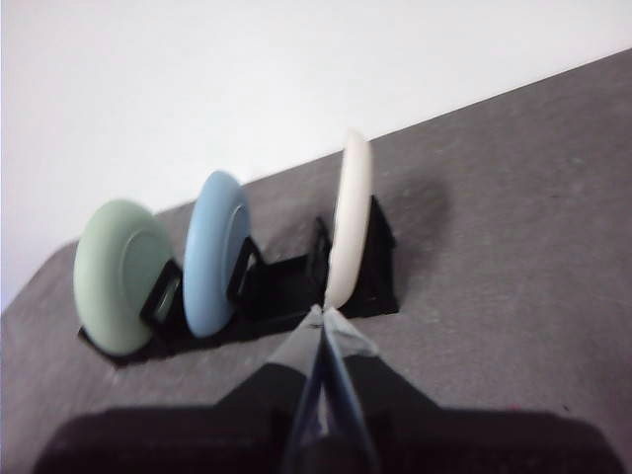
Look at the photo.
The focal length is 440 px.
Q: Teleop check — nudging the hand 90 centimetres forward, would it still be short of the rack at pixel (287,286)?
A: no
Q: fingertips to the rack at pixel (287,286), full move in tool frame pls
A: left by 4.6 centimetres, down by 19.9 centimetres, forward by 39.9 centimetres
